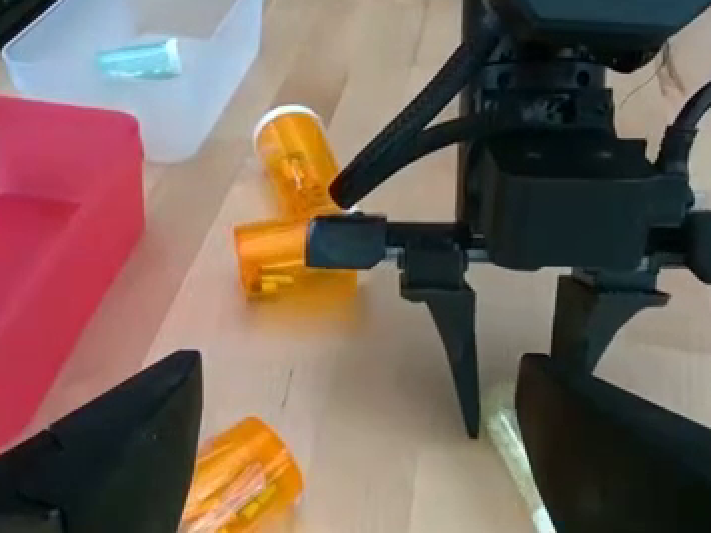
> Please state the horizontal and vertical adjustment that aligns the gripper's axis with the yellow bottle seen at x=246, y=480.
Left by 31 mm and down by 106 mm
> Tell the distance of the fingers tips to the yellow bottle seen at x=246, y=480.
Around 160 mm
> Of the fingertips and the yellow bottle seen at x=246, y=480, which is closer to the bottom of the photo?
The yellow bottle seen at x=246, y=480
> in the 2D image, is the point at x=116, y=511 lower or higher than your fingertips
Lower
